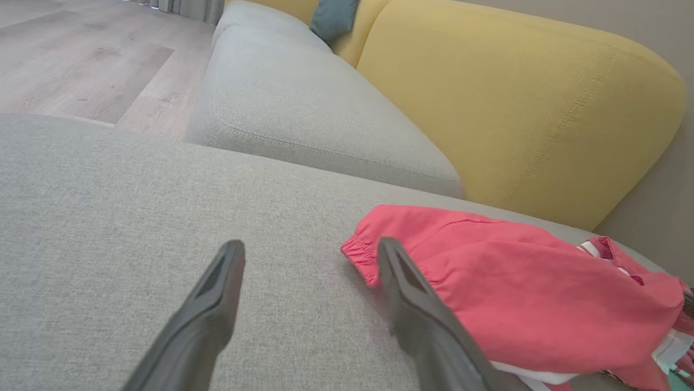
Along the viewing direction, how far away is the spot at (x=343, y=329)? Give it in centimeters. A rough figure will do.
About 22 centimeters
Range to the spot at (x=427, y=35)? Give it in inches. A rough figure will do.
About 44 inches
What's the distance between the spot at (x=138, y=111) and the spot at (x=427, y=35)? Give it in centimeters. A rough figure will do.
About 103 centimeters
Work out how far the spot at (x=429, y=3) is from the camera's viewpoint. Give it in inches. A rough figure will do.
About 48 inches
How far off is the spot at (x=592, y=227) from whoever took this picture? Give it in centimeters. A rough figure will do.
About 82 centimeters
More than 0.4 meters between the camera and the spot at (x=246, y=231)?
No
